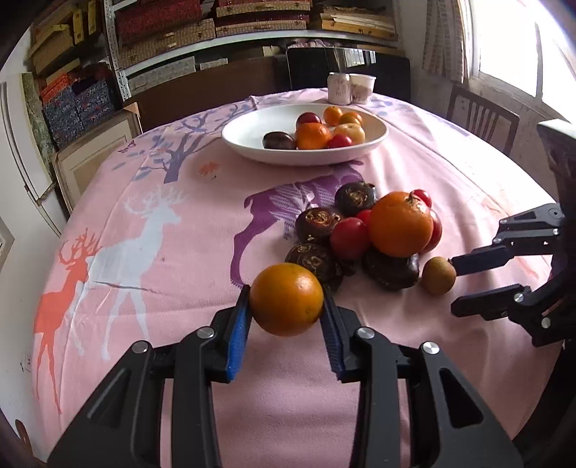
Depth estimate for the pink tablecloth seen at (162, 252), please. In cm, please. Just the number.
19.1

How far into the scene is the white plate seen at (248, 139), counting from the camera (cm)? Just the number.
33.0

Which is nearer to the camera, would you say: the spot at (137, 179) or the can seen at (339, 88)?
spot at (137, 179)

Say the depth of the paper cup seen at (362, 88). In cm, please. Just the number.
47.2

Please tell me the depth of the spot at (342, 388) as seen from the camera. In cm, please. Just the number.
10.4

